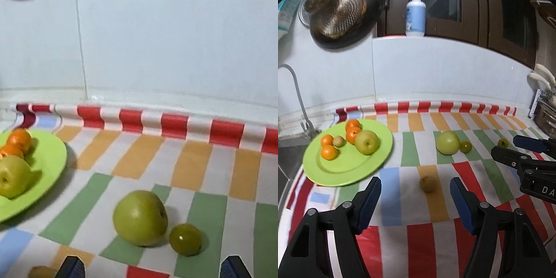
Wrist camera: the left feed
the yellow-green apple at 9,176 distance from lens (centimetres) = 28.9
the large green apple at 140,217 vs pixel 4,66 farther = pixel 4,66
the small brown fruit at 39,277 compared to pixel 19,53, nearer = small brown fruit at 39,277
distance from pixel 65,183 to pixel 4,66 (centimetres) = 30.8
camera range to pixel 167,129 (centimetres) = 41.9
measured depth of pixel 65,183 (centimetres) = 33.5
